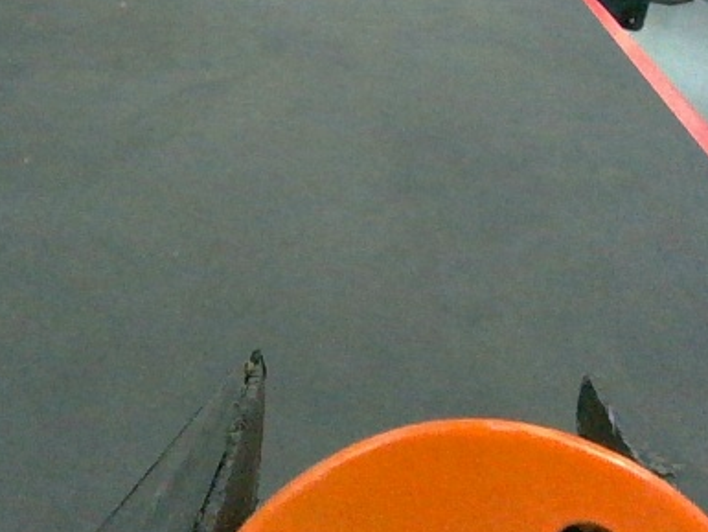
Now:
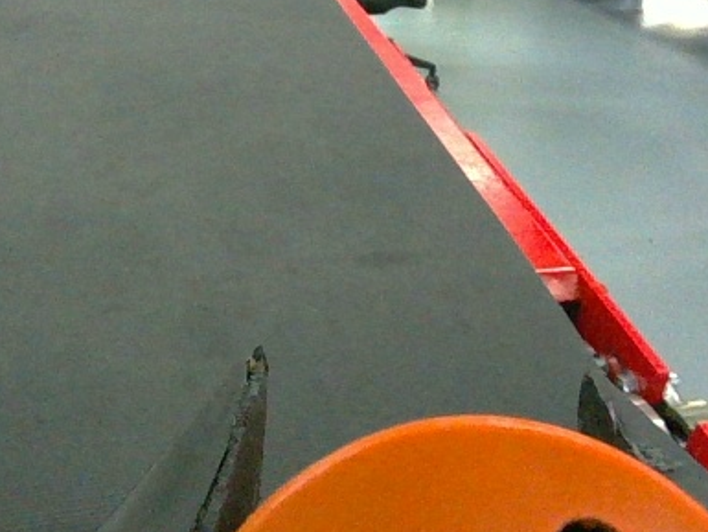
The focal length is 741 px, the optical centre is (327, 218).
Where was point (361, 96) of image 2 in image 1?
[687, 198]
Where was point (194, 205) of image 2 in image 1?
[529, 342]
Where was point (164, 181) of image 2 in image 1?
[485, 296]
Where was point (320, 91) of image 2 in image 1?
[636, 182]
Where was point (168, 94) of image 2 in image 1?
[458, 161]
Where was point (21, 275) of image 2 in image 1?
[348, 421]
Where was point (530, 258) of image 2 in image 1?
out of view
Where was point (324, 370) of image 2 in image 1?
out of view
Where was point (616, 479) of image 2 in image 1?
on the gripper
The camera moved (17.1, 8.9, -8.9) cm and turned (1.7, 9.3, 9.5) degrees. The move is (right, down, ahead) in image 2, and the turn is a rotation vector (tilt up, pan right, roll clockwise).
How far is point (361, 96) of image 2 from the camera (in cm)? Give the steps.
Match in image 1: (687, 198)
Lens distortion: small
Without the rotation = (687, 198) rotated by (-1.7, -9.3, -9.5) degrees = (542, 175)
Disparity in x = 542 − 361 = 181 px
Pixels from centre = 542 − 327 = 215 px
Depth = (focal length × move right − pixels from centre × move ahead) / disparity = (741 × 17.1 − 215 × (-8.9)) / 181 = (12671.1 − (-1913.5)) / 181 = 14584.6 / 181 = 80.6 cm
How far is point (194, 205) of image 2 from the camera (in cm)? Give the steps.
Match in image 1: (529, 342)
Lens distortion: small
Without the rotation = (529, 342) rotated by (-1.7, -9.3, -9.5) degrees = (424, 336)
Disparity in x = 424 − 194 = 230 px
Pixels from centre = 424 − 327 = 97 px
Depth = (focal length × move right − pixels from centre × move ahead) / disparity = (741 × 17.1 − 97 × (-8.9)) / 230 = (12671.1 − (-863.3)) / 230 = 13534.4 / 230 = 58.8 cm
